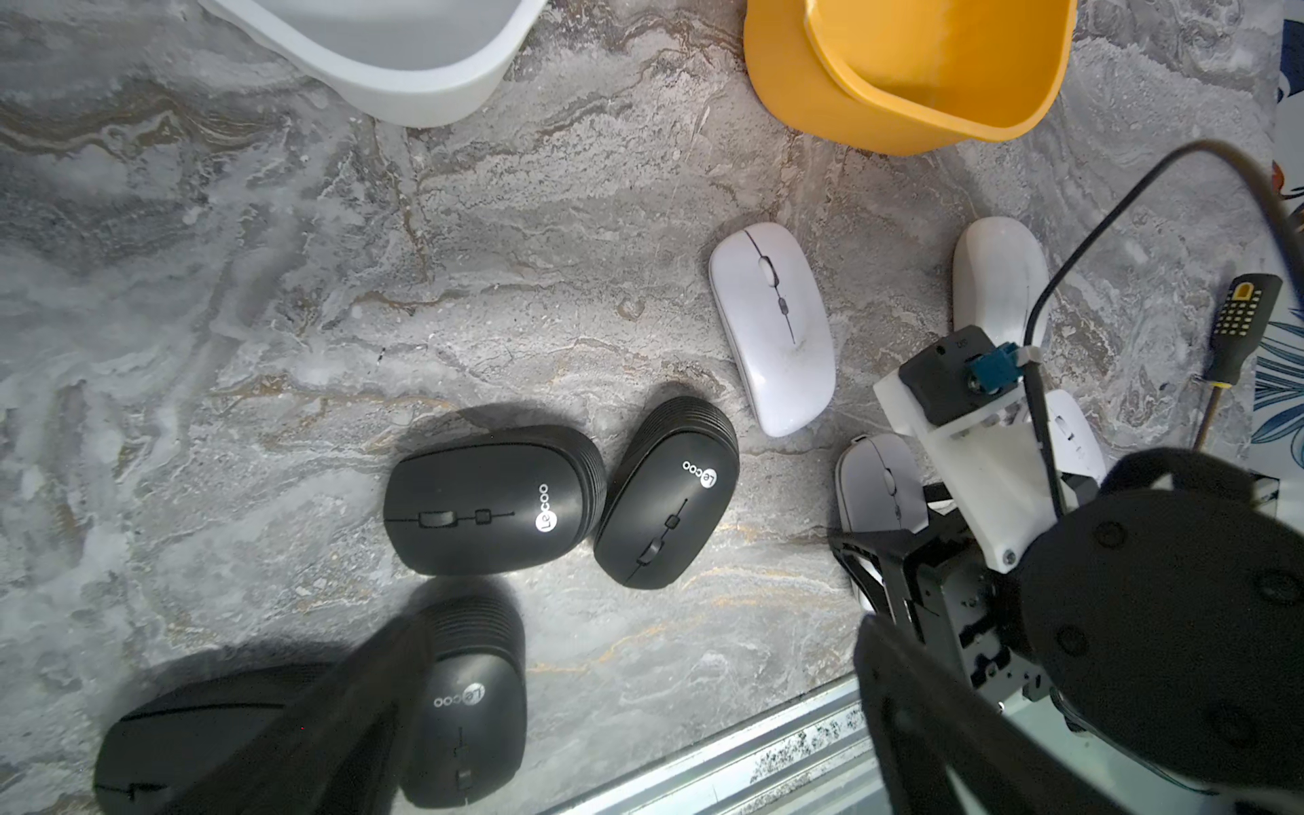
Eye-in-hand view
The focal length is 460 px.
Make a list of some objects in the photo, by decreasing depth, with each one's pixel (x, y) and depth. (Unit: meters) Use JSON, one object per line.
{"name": "yellow plastic bin", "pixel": [892, 77], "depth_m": 0.274}
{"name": "black computer mouse", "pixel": [676, 478], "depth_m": 0.221}
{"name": "black computer mouse", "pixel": [469, 740], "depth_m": 0.202}
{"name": "black computer mouse", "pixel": [522, 498], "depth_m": 0.197}
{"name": "black computer mouse", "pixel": [169, 743], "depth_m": 0.171}

